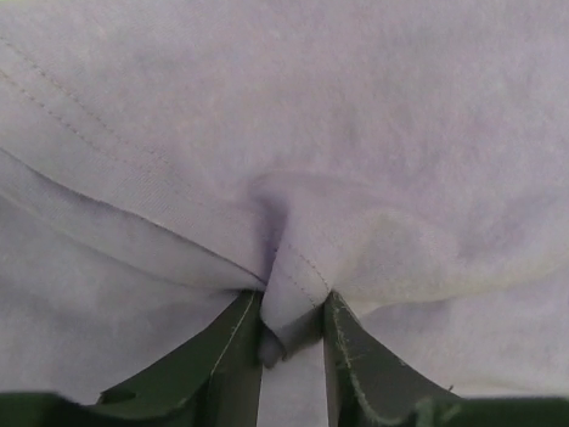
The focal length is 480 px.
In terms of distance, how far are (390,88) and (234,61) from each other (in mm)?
50

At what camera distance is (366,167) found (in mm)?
153

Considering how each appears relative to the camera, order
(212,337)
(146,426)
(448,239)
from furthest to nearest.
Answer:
(448,239)
(212,337)
(146,426)

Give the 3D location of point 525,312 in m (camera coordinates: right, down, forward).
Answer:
(0.096, 0.039, 0.180)

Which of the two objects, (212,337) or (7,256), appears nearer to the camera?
(212,337)

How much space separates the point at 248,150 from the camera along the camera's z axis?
14.5 centimetres

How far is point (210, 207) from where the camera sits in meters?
0.14

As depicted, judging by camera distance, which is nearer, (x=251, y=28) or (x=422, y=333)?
(x=251, y=28)

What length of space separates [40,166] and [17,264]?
3.0 cm

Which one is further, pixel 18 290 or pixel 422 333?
pixel 422 333

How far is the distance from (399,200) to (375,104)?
0.105 feet

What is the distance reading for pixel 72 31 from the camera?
127 millimetres

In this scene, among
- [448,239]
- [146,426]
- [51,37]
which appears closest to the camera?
[146,426]

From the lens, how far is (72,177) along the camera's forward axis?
0.13 m

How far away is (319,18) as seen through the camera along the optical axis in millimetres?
143

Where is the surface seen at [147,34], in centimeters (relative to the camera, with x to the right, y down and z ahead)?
(-3.7, -4.8, 13.1)

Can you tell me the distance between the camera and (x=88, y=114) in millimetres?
130

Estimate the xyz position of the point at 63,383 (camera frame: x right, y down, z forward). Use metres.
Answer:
(-0.065, 0.050, 0.142)

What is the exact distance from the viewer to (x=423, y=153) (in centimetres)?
15.4

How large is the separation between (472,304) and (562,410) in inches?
5.92

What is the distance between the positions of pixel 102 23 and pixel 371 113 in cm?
8.1

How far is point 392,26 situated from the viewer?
14.6 centimetres

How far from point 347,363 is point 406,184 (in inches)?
3.23
